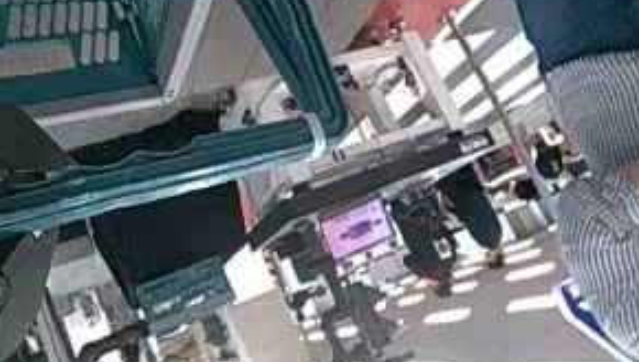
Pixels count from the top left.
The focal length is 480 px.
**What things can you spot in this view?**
I can see thick teal tubing or framing, a teal basket-like container, a lit pinkish-purple screen, people, striped fabric and bright patches of light on the floor.

**What's the distance between the surface at (327, 36) and the surface at (318, 87)? A rough figure will do. Tell me briefly.**
Just about 0.6 m.

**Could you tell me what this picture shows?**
It is a tilted, blurry view of a busy indoor space with teal objects close to the camera, a glowing screen and people further back, and a person in striped clothing on the right.

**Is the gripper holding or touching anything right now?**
The gripper doesn't clearly appear to be holding anything, though the blurry view makes it hard to be certain.

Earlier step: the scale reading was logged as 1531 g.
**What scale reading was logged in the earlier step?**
1531 g

